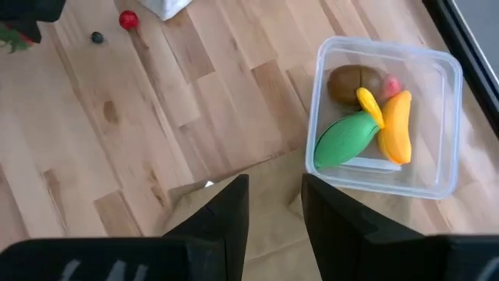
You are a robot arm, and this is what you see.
Please state how far the brown kiwi-like ball @ <352, 76> has to travel left/right, up/down and forward/back, in directions relative to the camera, to get to the tiny dark ball @ <97, 38>. In cm, please. Count left and up and forward as positive.
Answer:
33.5, 6.3, 4.0
Keeping the gripper fixed, which way in the image must the small red ball @ <129, 19> be moved to line up with it: left or right?
Answer:
right
With respect to the brown kiwi-like ball @ <352, 76>, does the small red ball @ <129, 19> appear down or up in the frame?
Answer:
up
